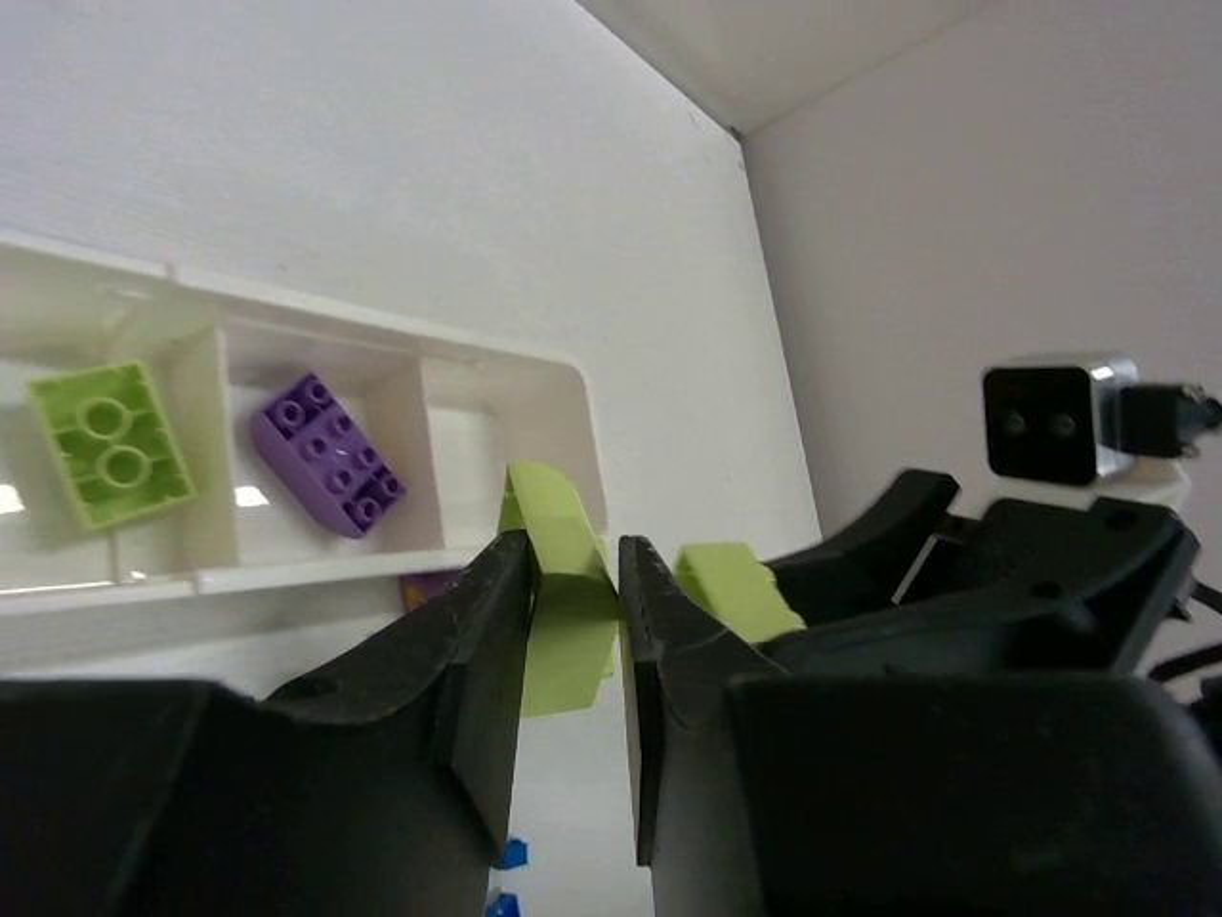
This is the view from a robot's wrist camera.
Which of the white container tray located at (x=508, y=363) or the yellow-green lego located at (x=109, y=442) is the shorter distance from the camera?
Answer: yellow-green lego
